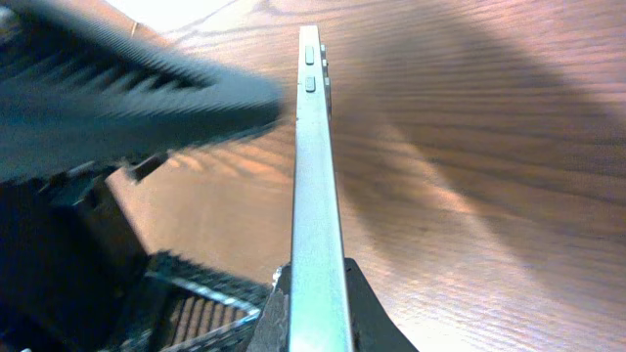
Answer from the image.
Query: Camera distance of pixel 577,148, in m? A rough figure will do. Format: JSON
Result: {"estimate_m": 0.18}
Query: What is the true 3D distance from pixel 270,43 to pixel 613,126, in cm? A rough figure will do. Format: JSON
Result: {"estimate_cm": 35}
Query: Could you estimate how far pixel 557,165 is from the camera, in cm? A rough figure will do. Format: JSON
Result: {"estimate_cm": 19}
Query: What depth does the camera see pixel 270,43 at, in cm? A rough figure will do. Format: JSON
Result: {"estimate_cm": 40}
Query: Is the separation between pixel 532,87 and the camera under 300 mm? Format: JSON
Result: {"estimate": true}
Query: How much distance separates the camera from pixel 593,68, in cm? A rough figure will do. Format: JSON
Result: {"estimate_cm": 19}
